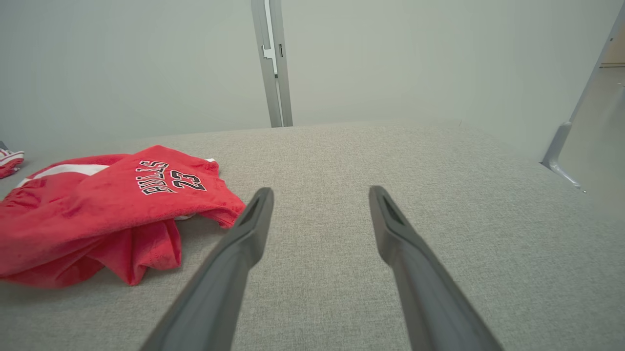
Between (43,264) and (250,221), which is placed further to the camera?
(43,264)

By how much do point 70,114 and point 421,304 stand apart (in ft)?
3.663

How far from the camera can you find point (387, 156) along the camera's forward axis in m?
0.374

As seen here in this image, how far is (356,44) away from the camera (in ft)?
2.332

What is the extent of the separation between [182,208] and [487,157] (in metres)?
0.423

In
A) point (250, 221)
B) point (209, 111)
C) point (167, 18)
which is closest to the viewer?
point (250, 221)

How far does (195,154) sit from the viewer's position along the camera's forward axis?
16.03 inches

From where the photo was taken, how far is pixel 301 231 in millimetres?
255

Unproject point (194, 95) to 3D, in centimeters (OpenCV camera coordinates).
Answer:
(-37.4, -25.2, 76.3)

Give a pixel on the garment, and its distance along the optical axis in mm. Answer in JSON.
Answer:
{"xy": [98, 215], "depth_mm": 188}

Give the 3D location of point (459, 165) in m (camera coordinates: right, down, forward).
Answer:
(0.217, -0.014, 0.351)

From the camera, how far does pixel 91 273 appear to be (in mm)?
220

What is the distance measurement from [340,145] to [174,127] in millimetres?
662

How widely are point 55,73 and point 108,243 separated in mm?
875

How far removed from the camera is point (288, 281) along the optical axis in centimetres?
21.4

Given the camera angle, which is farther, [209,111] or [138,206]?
[209,111]

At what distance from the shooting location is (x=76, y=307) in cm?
20.1

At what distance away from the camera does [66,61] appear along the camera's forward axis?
0.686 meters
